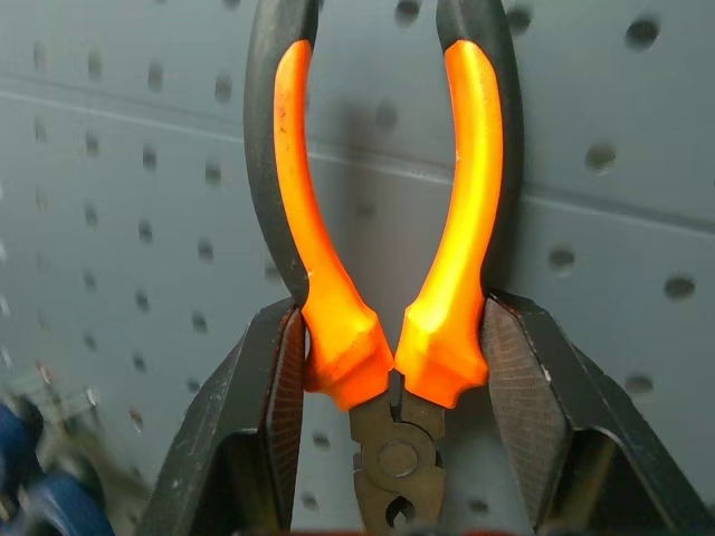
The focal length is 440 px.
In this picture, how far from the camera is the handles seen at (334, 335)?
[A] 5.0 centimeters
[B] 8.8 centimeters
[B] 8.8 centimeters
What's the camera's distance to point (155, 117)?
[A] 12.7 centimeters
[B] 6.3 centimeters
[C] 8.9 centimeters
[A] 12.7 centimeters
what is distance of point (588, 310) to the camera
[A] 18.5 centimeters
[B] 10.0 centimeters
[B] 10.0 centimeters
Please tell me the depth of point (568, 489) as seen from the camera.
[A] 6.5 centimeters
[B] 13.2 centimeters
[A] 6.5 centimeters
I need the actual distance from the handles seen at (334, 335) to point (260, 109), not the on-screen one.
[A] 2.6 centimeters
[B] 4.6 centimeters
[B] 4.6 centimeters
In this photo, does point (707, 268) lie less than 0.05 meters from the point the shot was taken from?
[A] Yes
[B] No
[B] No
